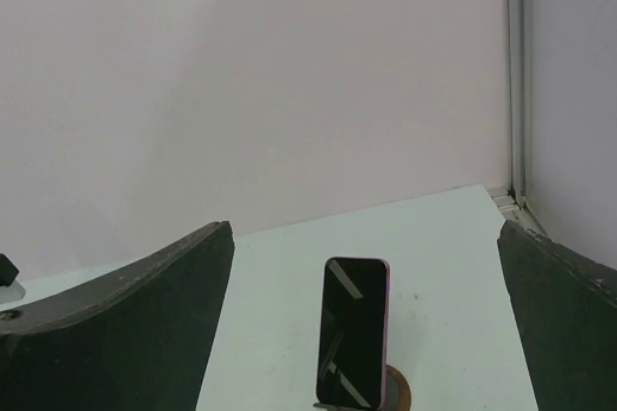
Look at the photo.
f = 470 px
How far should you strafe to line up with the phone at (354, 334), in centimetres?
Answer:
1.2cm to the left.
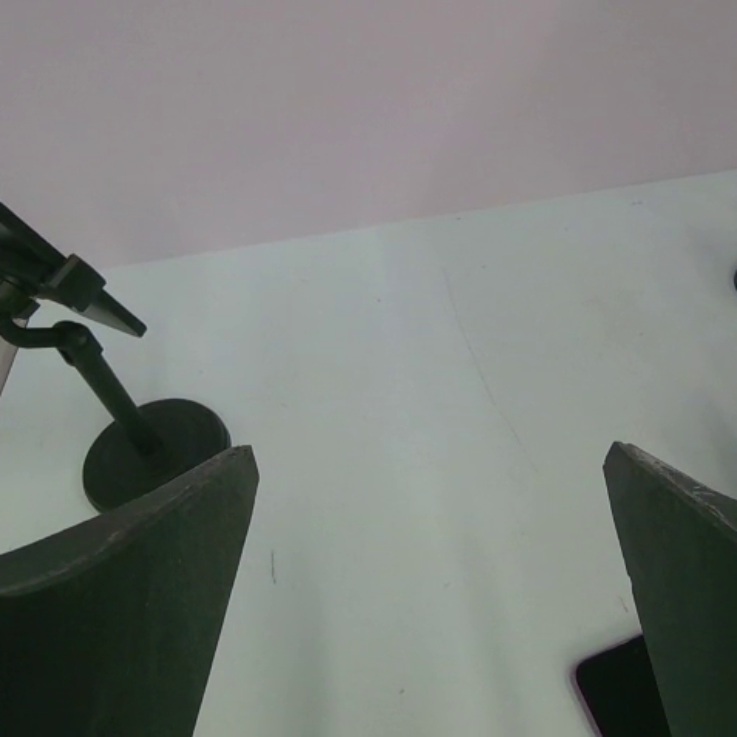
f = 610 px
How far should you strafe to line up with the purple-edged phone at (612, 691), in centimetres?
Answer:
10.4cm to the right.
